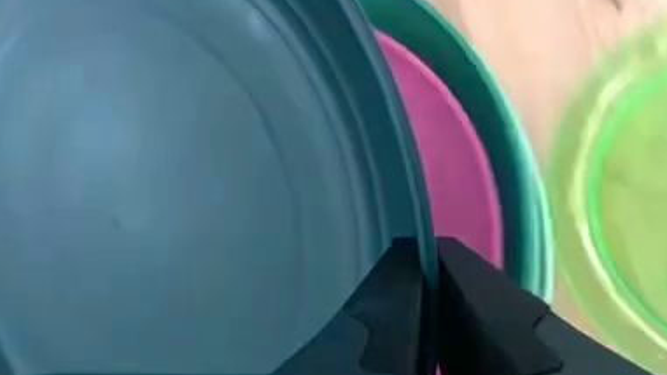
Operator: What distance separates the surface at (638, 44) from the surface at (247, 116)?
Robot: roughly 18.2cm
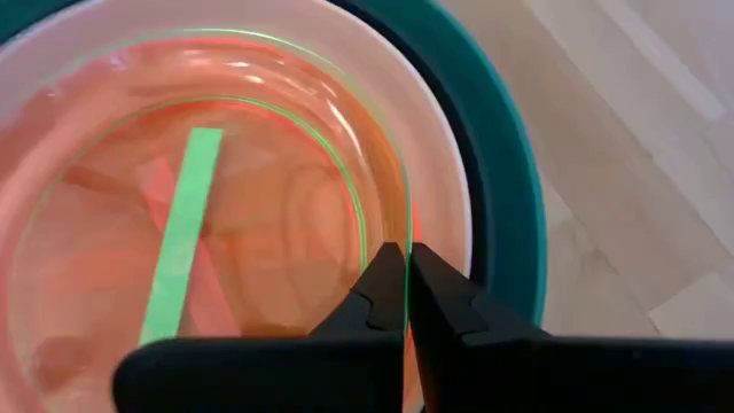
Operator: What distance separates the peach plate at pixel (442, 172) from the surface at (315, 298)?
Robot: roughly 6.1cm
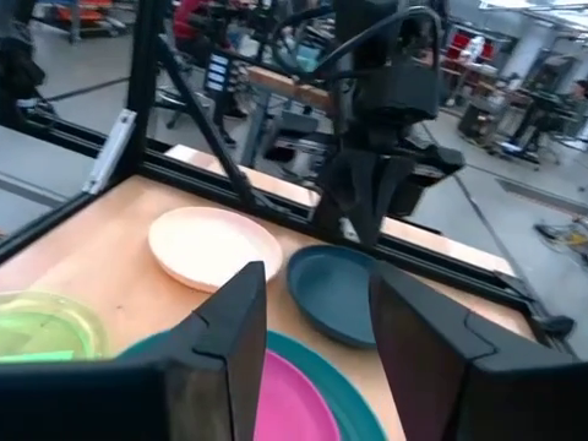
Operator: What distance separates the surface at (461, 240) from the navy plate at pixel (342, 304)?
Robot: roughly 270.4cm
